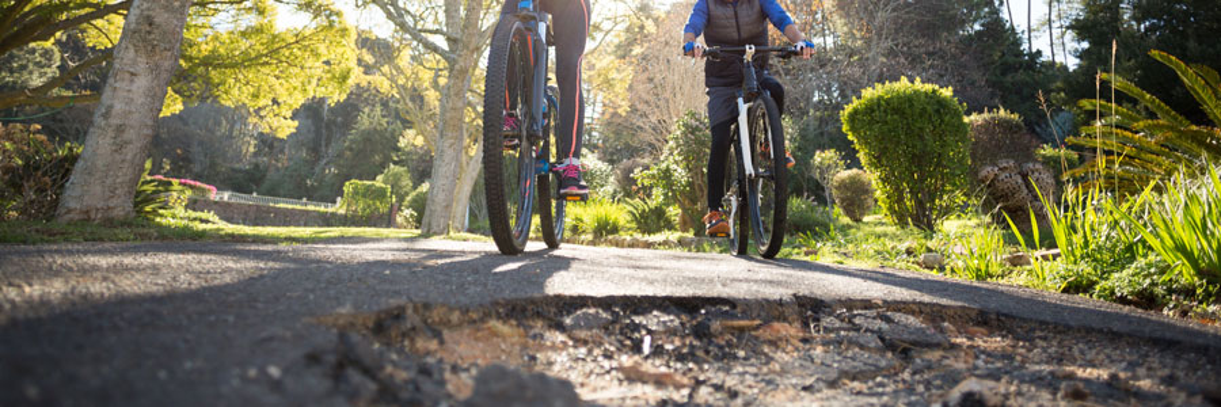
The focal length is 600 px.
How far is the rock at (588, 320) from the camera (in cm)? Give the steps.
Opposite edges: (563, 318), (612, 318)
Physical span: about 12.7 cm
Span in pixels = 612 - 563 = 49 px
Distance from the camera = focal length * physical span / span in pixels = 600 * 12.7 / 49 = 155.5 cm
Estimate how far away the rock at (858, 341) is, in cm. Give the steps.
Opposite edges: (837, 337), (882, 343)
Physical span: about 12.6 cm
Span in pixels = sqrt((882 - 837)^2 + (343 - 337)^2) = 45 px
Distance from the camera = focal length * physical span / span in pixels = 600 * 12.6 / 45 = 168.0 cm
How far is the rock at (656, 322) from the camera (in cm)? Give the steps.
Opposite edges: (631, 320), (681, 320)
Physical span: about 13.2 cm
Span in pixels = 681 - 631 = 50 px
Distance from the camera = focal length * physical span / span in pixels = 600 * 13.2 / 50 = 158.4 cm
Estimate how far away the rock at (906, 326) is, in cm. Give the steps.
Opposite edges: (856, 325), (944, 334)
Physical span: about 25.6 cm
Span in pixels = sqrt((944 - 856)^2 + (334 - 325)^2) = 88 px
Distance from the camera = focal length * physical span / span in pixels = 600 * 25.6 / 88 = 174.5 cm
